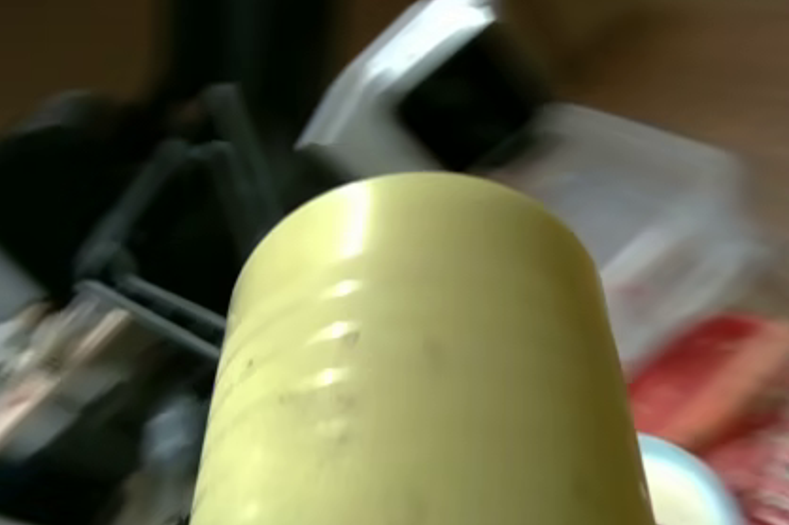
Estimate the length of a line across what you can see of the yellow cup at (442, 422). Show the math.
Physical span ≈ 6.1 cm
Opposite edges: (210, 422), (629, 422)
Span in the image = 629 - 210 = 419 px
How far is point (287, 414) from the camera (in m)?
0.077
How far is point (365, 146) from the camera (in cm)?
19.6
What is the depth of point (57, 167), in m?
0.214
